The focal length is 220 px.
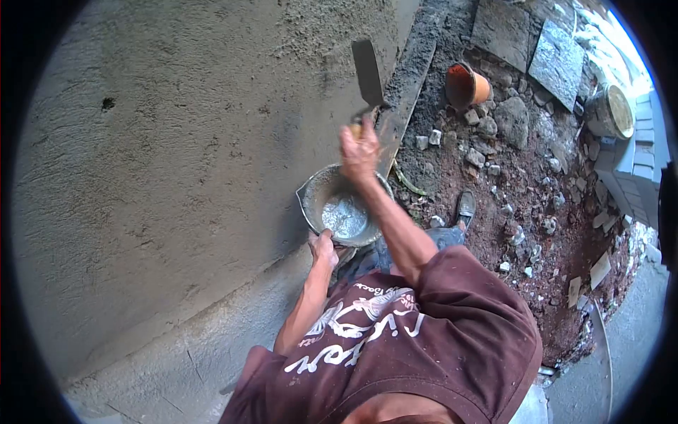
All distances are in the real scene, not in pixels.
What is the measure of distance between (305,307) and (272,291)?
1.889 ft

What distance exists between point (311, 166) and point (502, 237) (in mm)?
1226

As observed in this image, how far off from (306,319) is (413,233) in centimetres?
28.1

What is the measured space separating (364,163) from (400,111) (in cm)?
86.6

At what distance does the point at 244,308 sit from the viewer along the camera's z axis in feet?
2.395

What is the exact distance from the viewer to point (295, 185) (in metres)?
0.636

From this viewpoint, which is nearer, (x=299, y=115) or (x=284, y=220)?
(x=299, y=115)

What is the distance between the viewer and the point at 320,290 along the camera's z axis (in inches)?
18.58

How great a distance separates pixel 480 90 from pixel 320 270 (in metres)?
1.056

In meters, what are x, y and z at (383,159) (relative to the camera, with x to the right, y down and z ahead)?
(0.210, -0.308, 1.152)

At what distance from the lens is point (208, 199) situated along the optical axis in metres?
0.357

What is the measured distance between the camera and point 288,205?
657 mm

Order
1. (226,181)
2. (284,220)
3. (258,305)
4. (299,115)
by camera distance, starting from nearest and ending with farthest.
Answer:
(226,181), (299,115), (284,220), (258,305)

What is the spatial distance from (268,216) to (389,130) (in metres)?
0.848

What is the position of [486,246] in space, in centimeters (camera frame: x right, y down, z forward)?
(90.7, 20.0, 117.3)

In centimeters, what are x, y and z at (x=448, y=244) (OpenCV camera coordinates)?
(38.9, 10.6, 74.5)

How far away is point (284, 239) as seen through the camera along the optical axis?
29.09 inches

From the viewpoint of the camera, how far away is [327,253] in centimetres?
51.2

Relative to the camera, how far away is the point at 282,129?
469 millimetres

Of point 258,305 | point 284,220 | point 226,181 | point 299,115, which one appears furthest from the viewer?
point 258,305

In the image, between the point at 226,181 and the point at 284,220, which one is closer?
the point at 226,181

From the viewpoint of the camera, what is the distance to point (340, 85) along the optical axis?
1.896 ft
